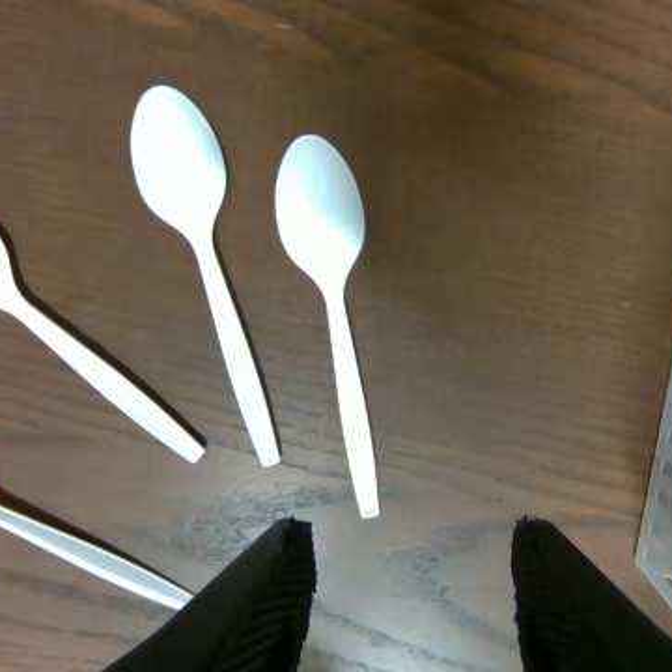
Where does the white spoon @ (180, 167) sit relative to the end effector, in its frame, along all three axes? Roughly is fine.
Left by 4 inches, up by 1 inch and forward by 8 inches.
